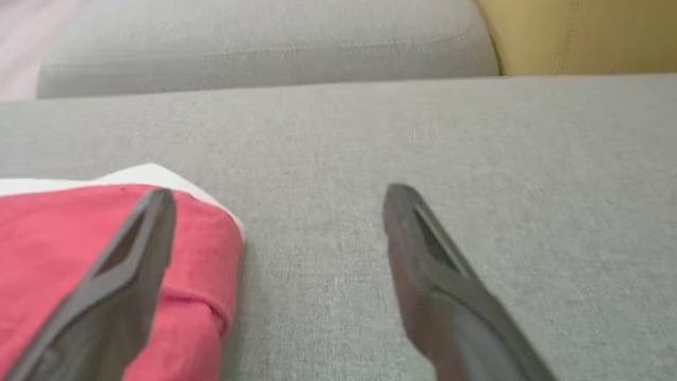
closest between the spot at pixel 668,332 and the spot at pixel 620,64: spot at pixel 668,332
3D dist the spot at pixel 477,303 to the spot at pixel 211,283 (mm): 131
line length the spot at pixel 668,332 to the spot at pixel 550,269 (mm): 47
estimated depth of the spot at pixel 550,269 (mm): 244
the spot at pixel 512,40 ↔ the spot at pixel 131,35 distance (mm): 439
